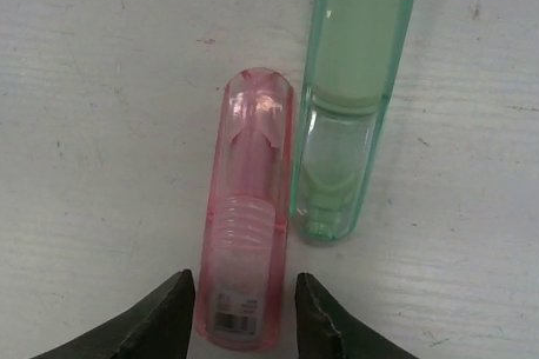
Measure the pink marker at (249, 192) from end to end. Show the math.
True span ≈ 8.6 cm
Endpoints: (234, 348), (262, 68)
Span in pixels = √((262 - 234)² + (348 - 68)²) = 281 px
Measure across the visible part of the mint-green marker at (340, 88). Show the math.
True span ≈ 2.4 cm
Endpoints: (304, 83), (389, 95)
Span in pixels = √((389 - 304)² + (95 - 83)²) = 86 px
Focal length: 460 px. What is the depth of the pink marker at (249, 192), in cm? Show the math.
Depth = focal length · true span / span in pixels = 460 · 8.6 / 281 = 14.1 cm
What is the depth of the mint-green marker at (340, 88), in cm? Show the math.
Depth = focal length · true span / span in pixels = 460 · 2.4 / 86 = 12.8 cm
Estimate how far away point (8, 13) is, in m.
0.147
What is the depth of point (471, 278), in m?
0.142
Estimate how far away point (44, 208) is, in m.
0.158
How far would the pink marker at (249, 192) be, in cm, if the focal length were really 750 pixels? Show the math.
Depth = focal length · true span / span in pixels = 750 · 8.6 / 281 = 23.0 cm
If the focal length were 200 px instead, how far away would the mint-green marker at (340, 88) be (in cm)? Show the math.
Depth = focal length · true span / span in pixels = 200 · 2.4 / 86 = 5.6 cm
